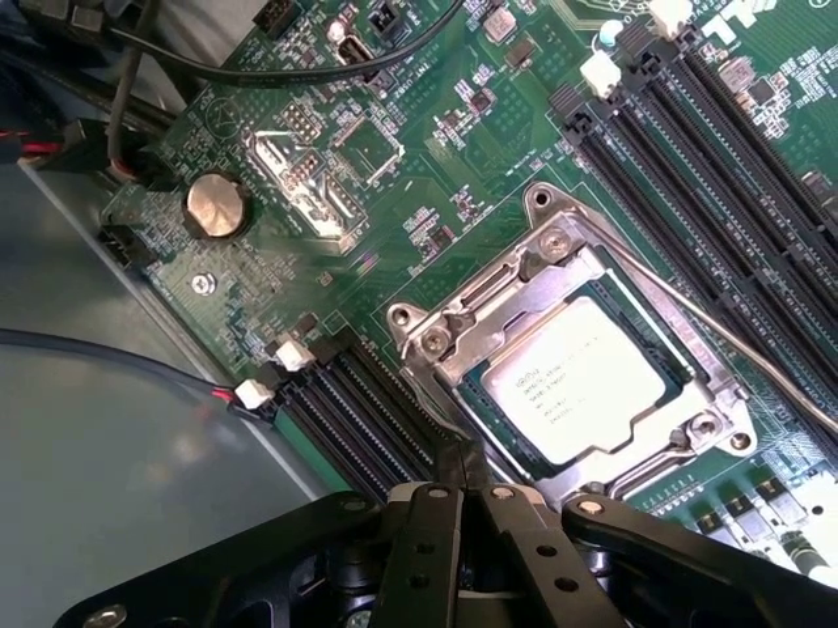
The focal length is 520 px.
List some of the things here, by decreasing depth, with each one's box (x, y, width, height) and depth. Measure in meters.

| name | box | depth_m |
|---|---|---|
| silver screw | [191, 273, 26, 23] | 0.175 |
| black memory slot | [284, 392, 104, 110] | 0.175 |
| black cable | [0, 38, 175, 98] | 0.173 |
| black memory slot | [301, 378, 104, 109] | 0.173 |
| black memory slot | [321, 368, 108, 113] | 0.171 |
| green motherboard | [103, 0, 735, 526] | 0.153 |
| silver computer processor | [388, 183, 369, 321] | 0.150 |
| silver screw | [539, 229, 33, 29] | 0.145 |
| black memory slot | [610, 113, 224, 278] | 0.140 |
| black cable | [107, 0, 54, 170] | 0.138 |
| black memory slot | [639, 81, 199, 249] | 0.135 |
| black memory slot | [669, 54, 169, 214] | 0.134 |
| black cable | [109, 0, 356, 89] | 0.130 |
| silver screw | [577, 501, 27, 14] | 0.103 |

